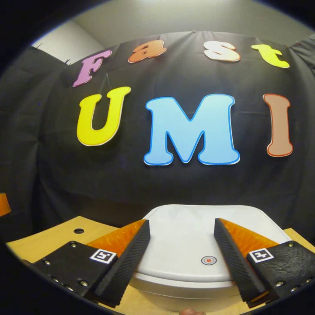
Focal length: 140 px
Could you check if the garbage bin near (185, 257) is closer to the camera than 20 cm? Format: JSON

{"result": true}

Give an estimate of the distance between the spot at (279, 75) and the garbage bin near (185, 257). (in cm) Format: JSON

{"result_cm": 82.9}

How far into the scene is the spot at (131, 66), counting from the camera? (in cm) Format: JSON

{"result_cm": 58.6}

